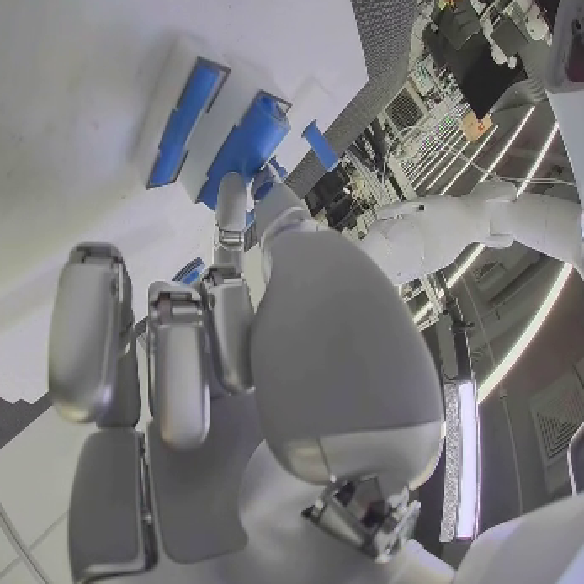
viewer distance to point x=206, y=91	65 millimeters
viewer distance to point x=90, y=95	40 millimeters
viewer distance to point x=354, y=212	1760 millimeters
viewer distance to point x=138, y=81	51 millimeters
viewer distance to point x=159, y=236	159 millimeters
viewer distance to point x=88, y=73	34 millimeters
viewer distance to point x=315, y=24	92 millimeters
